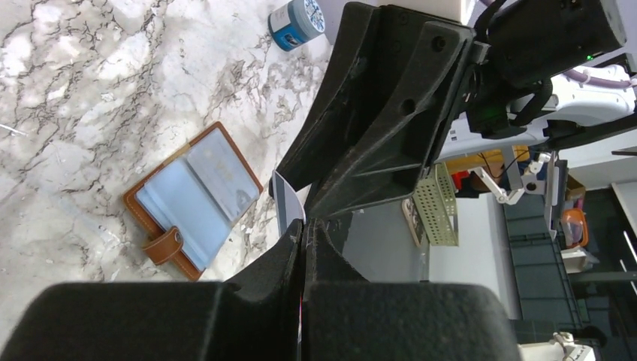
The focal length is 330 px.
Question: How far is the spot at pixel 499,62 from me, looking through this camera in millimetres?
Answer: 224

Question: Would the spot at pixel 55,266 be farther from the viewpoint than the spot at pixel 261,39?
Answer: No.

Question: Find the depth of the spot at pixel 201,156. [millimetres]
Answer: 346

Question: For this image, is the spot at pixel 214,92 less than 300 mm away from the camera?
Answer: No.

Question: Checking: how far is the spot at pixel 393,82 from my camera right now in millimetres?
Answer: 189

Question: Checking: how far is the spot at pixel 378,50 from my camera right now in millimetres?
Answer: 191

